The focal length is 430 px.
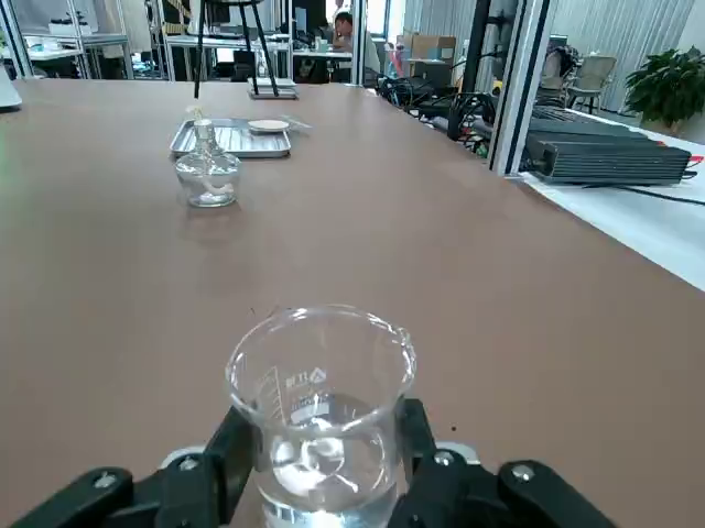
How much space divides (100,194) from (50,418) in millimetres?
383

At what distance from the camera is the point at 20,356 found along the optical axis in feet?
0.907

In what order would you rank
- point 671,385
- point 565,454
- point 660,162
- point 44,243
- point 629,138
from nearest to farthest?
point 565,454
point 671,385
point 44,243
point 660,162
point 629,138

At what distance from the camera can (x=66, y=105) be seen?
1.039 meters

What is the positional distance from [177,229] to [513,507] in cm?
43.8

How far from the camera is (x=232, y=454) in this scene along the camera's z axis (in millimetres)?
118

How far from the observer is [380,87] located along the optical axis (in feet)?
4.911

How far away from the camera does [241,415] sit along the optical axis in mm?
130

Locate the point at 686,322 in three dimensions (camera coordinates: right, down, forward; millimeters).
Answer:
(280, 48, 356)

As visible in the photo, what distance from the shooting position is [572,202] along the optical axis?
62.2 cm

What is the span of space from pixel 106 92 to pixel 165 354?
126.5 cm

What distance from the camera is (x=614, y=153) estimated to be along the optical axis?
711mm

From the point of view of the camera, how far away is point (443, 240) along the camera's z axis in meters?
0.472

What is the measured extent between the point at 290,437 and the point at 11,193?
58.1cm

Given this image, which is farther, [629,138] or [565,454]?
[629,138]

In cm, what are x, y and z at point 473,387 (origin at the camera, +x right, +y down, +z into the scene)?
(7.7, 7.9, 27.5)

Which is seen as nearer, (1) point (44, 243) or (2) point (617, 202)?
(1) point (44, 243)
